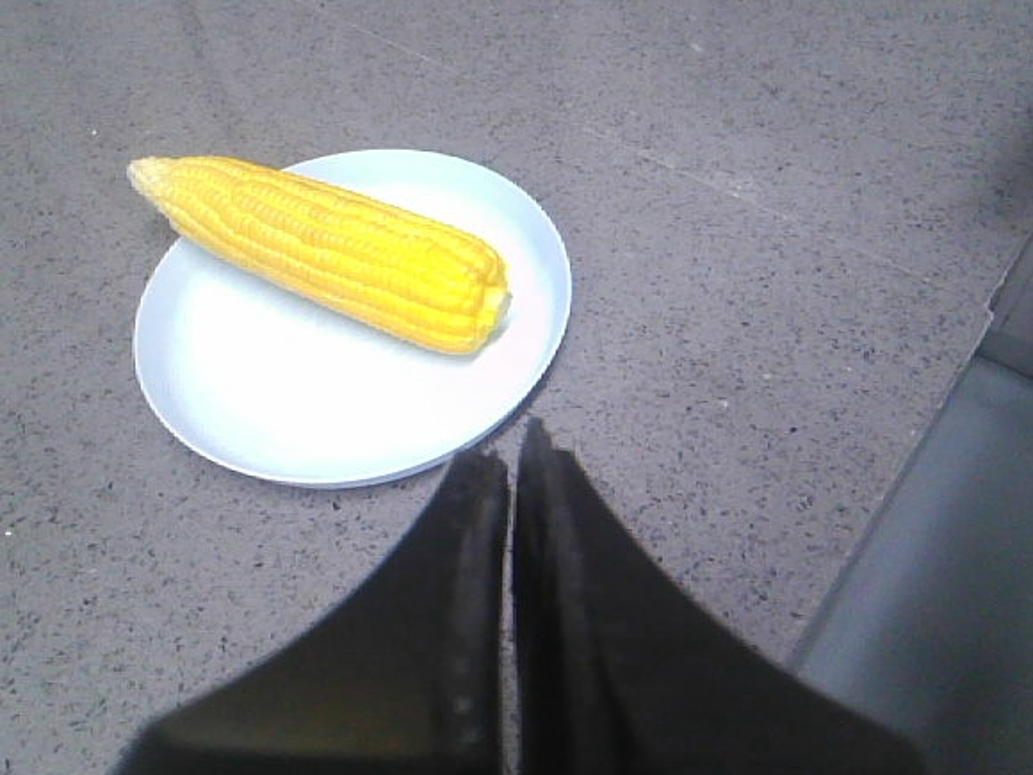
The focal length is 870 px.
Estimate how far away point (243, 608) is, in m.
0.305
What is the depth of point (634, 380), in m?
0.356
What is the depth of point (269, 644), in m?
0.297
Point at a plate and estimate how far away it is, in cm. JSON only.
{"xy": [282, 389], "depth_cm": 36.1}
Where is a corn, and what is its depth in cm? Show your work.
Position in the image: (399, 271)
Edges: (296, 291), (337, 187)
Size in pixels = √((337 − 296)² + (291 − 187)²) = 112 px
Physical size ≈ 4.7 cm
Depth = focal length × physical size / size in pixels = 870 × 4.7 / 112 = 36.5 cm
